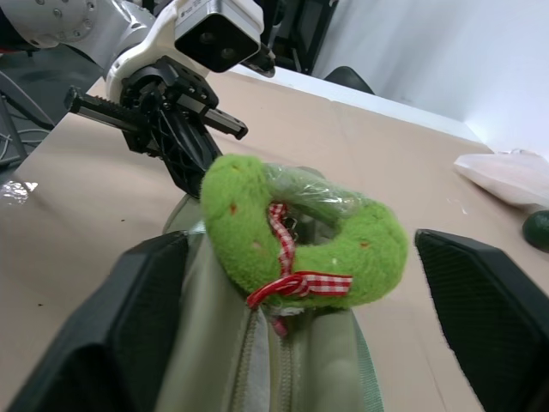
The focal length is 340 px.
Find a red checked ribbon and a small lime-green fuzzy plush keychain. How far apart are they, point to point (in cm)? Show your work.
Red checked ribbon: pixel (304, 282), depth: about 9.5 cm
Small lime-green fuzzy plush keychain: pixel (363, 259), depth: about 10.0 cm
Offset across the image: about 1.9 cm
Depth offset = 10.0 - 9.5 = 0.5 cm
Total distance = sqrt(offset across the image^2 + depth offset^2) = sqrt(1.9^2 + 0.5^2) = 2.0 cm
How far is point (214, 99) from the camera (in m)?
0.219
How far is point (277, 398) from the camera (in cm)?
9.6
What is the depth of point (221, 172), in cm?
10.3
